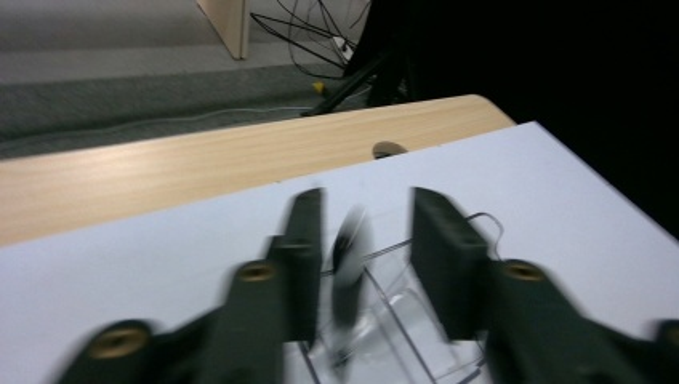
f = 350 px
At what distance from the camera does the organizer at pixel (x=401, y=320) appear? 25.1 cm
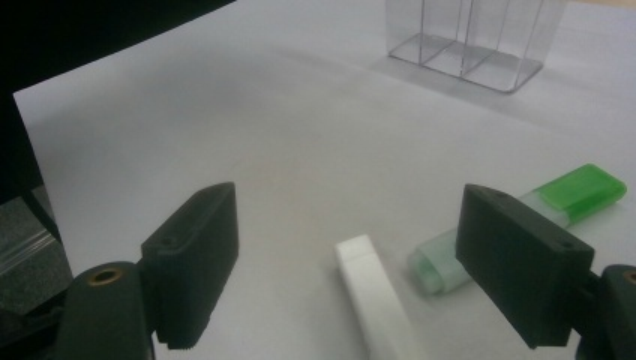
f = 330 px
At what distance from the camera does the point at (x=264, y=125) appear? 27.8 cm
